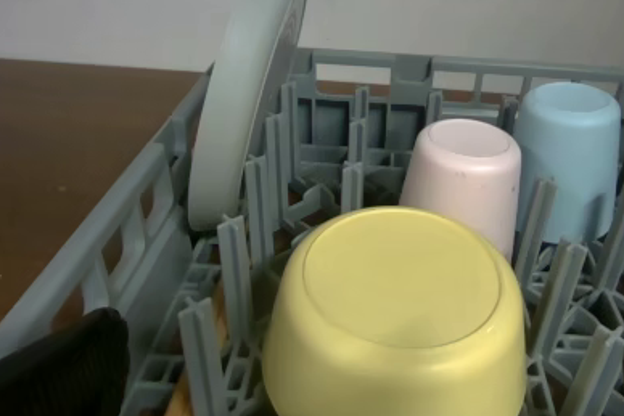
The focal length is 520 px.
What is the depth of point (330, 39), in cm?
60.7
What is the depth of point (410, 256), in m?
0.217
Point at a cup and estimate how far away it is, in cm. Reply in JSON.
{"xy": [462, 182], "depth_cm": 26.7}
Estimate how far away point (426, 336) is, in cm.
18.2
